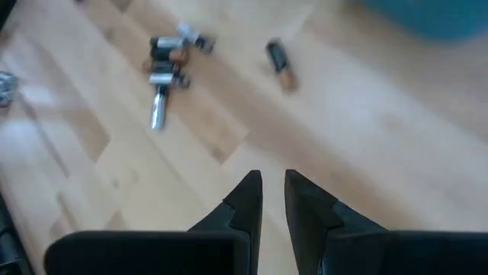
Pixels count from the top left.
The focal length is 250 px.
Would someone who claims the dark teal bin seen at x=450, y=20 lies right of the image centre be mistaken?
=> no
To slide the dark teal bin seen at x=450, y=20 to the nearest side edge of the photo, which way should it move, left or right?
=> right
